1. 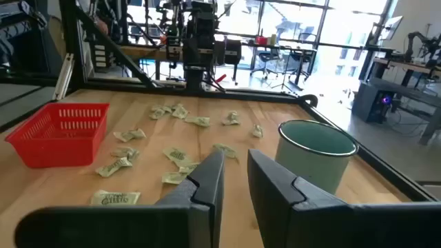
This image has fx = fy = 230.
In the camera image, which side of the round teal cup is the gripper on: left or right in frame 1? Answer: left
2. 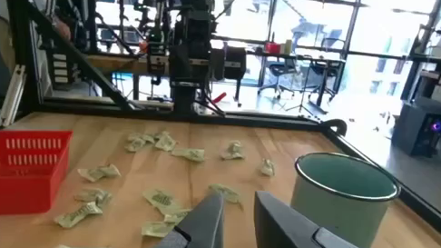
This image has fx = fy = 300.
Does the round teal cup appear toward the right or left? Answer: right
